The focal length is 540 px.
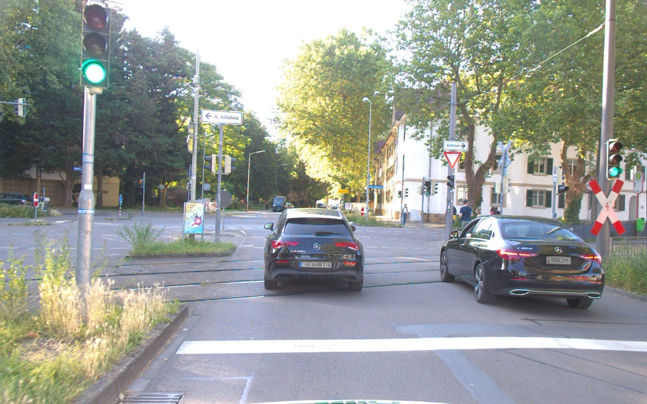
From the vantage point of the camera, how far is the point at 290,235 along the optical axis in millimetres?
8710

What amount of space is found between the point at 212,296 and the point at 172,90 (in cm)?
4824

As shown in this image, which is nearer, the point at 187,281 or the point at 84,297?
the point at 84,297

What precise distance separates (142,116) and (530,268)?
4659 cm

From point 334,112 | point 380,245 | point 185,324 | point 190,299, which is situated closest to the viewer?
point 185,324

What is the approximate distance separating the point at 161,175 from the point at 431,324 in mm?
49035

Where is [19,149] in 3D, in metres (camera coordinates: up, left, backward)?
(4.21, 27.58, -48.47)

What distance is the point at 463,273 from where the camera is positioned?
33.9 feet

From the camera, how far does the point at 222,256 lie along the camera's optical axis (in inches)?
580

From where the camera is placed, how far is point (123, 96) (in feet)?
163

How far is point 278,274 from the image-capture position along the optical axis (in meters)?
8.75

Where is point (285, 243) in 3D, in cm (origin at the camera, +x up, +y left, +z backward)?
(-70, 70, -888)

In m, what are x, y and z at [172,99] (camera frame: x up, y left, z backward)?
(9.86, 16.30, -56.83)

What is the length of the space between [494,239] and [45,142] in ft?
158

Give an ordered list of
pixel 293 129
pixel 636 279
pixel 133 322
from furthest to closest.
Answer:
pixel 293 129
pixel 636 279
pixel 133 322

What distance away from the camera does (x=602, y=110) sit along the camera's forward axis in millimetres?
25764

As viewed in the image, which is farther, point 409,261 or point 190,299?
point 409,261

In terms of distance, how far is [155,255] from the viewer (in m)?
13.8

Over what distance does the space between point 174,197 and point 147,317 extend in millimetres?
75090

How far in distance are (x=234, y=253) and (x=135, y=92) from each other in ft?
125

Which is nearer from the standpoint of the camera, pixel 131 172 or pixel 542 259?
pixel 542 259

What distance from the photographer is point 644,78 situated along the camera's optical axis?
28176mm

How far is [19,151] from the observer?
160 feet
